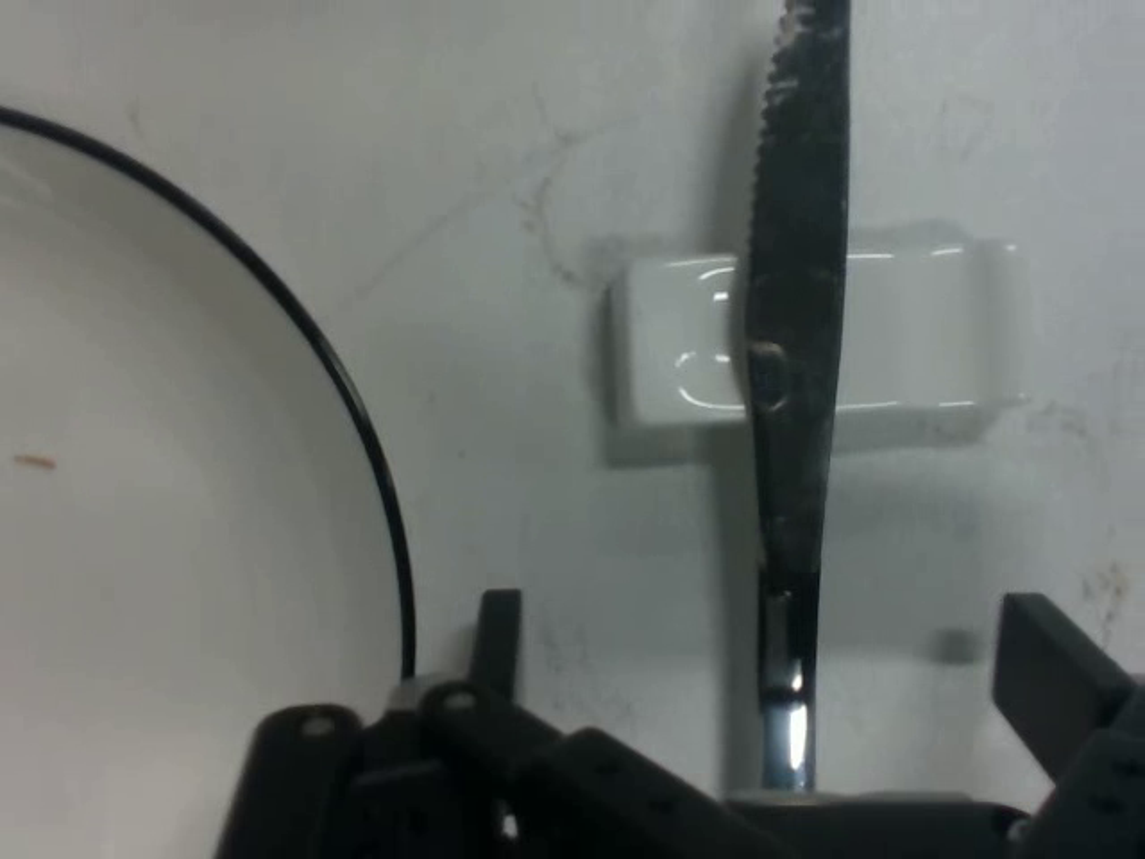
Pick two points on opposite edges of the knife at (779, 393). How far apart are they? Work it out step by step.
True size ~ 1.6 cm
Endpoints: (746, 391), (837, 397)
Size in the image = sqrt((837 - 746)**2 + (397 - 391)**2) = 91 px
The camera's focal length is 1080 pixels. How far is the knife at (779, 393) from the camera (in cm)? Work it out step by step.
Depth = focal length * true size / size in the image = 1080 * 1.6 / 91 = 19.0 cm
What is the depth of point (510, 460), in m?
0.202
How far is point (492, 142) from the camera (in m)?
0.206
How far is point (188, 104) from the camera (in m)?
0.205
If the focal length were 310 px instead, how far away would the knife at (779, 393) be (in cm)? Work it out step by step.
Depth = focal length * true size / size in the image = 310 * 1.6 / 91 = 5.5 cm
